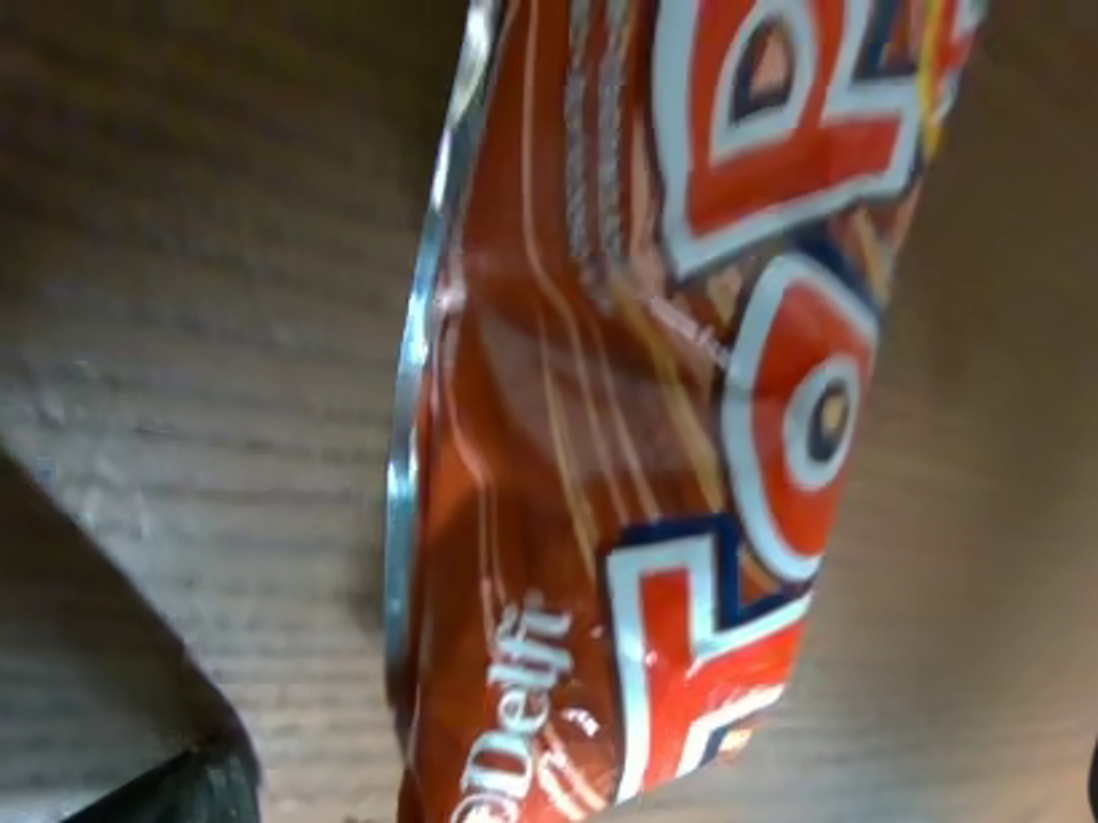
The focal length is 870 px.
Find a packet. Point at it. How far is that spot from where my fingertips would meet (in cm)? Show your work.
Where the fingertips would meet: at (644, 795), depth ≈ 9.5 cm
Packet: at (687, 142), depth ≈ 6.9 cm
Forward = object depth − fingertip depth = 6.9 − 9.5 = -2.6 cm
Right of the fingertips ≈ 0.3 cm
Down from the fingertips ≈ -6.1 cm
Total distance = √(forward² + right² + down²) = √((-2.6)² + 0.3² + (-6.1)²) = 6.6 cm
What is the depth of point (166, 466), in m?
0.08
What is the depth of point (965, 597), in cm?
17.4
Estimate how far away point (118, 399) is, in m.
0.07
